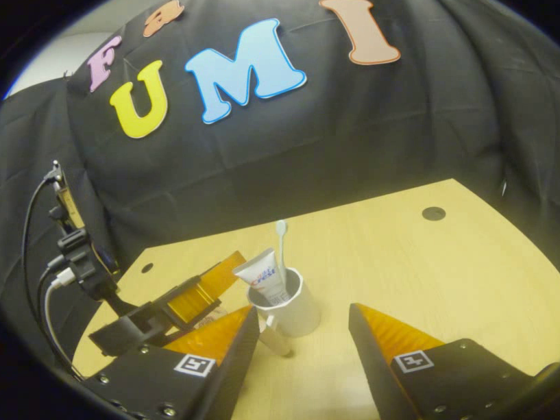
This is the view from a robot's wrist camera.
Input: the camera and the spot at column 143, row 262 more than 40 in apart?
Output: no
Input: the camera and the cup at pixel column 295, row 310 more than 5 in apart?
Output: yes
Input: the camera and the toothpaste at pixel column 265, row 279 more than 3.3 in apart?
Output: yes
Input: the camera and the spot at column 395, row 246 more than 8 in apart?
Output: yes
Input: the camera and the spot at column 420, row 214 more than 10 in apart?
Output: yes
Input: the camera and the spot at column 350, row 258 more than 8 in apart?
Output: yes
